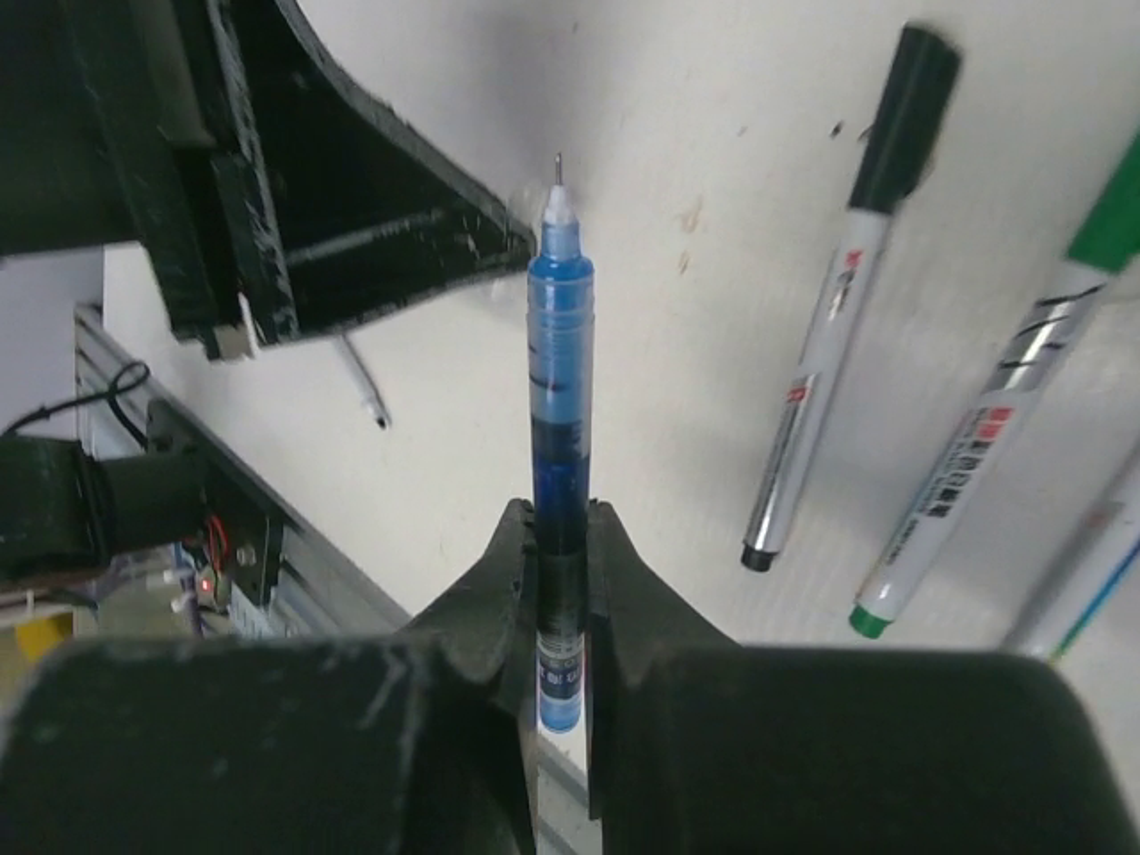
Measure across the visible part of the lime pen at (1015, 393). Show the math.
Physical span ~ 1.1 cm
Endpoints: (990, 378), (1034, 405)
Span in pixels = sqrt((1034 - 990)**2 + (405 - 378)**2) = 52 px
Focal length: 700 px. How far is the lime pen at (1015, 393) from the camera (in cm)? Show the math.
Depth = focal length * physical span / span in pixels = 700 * 1.1 / 52 = 14.8 cm
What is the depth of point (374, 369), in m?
0.326
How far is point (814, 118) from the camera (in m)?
0.181
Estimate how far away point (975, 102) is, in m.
0.157
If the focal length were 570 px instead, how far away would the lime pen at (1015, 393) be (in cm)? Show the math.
Depth = focal length * physical span / span in pixels = 570 * 1.1 / 52 = 12.1 cm
